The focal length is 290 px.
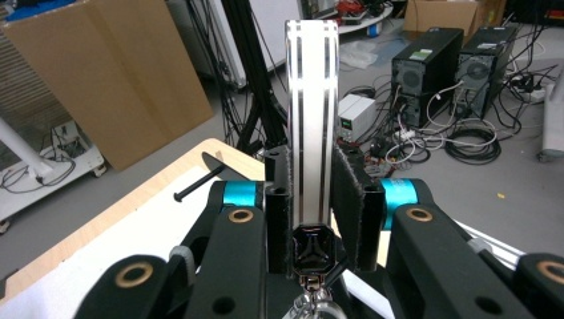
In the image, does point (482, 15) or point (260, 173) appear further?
point (482, 15)

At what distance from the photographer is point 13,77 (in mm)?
1732

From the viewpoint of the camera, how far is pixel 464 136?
1.299 m

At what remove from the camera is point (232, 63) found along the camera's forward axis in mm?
1822

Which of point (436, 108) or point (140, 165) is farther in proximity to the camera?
point (140, 165)

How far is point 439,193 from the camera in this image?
1.131 m

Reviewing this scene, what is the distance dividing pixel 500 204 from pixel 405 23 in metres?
1.782

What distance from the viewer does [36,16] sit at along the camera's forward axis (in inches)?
48.80

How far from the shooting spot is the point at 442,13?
6.409 feet

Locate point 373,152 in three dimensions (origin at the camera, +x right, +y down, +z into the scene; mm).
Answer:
(437, -33, 1384)

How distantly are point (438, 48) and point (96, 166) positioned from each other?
1922 millimetres

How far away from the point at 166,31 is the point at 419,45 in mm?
1324

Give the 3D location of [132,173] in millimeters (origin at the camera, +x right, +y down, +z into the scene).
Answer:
(-874, 84, 1685)

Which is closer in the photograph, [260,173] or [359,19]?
[260,173]

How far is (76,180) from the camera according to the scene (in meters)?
1.765

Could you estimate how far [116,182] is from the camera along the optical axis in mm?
1651

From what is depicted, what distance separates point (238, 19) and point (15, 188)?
5.539 feet

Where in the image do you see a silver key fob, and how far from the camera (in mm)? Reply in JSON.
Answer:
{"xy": [313, 120], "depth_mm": 89}
